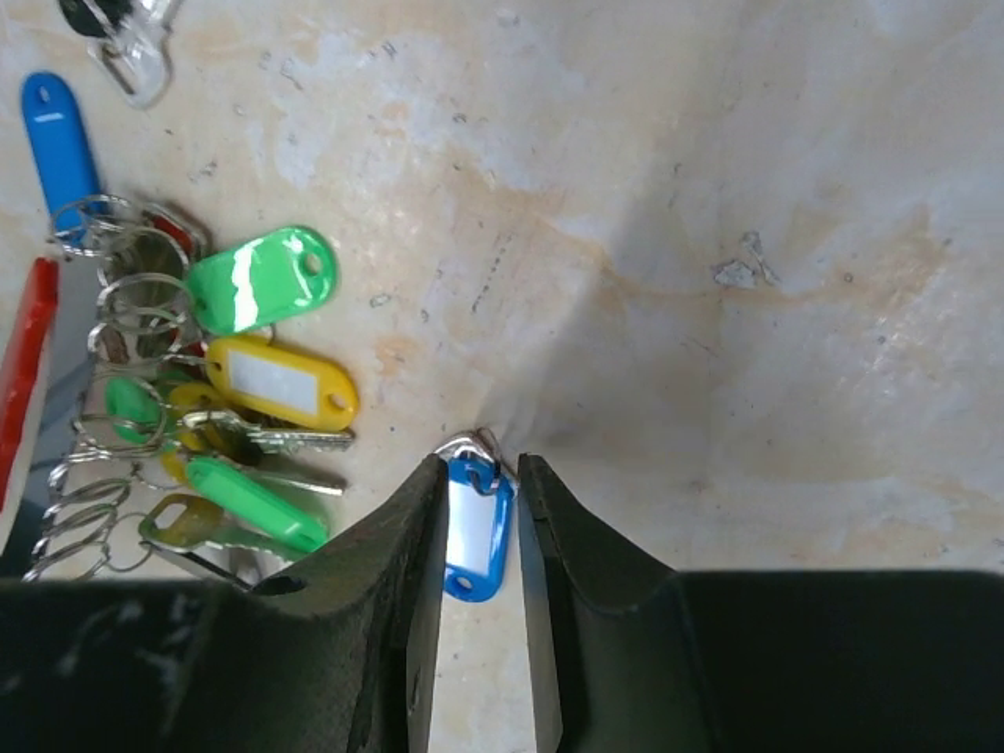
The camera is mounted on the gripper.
Rejecting the object shown lower in the frame, which of the yellow tag @ x=305, y=391 or the glossy green tag @ x=276, y=275 would be chosen?
Answer:
the glossy green tag
Which half of a non-mirrored copy of this photo contains the glossy green tag @ x=276, y=275, left or right?
Answer:
left
Suppose the yellow tag @ x=305, y=391 gets nudged to the left in the picture; would it end up more centred?
Answer:
no
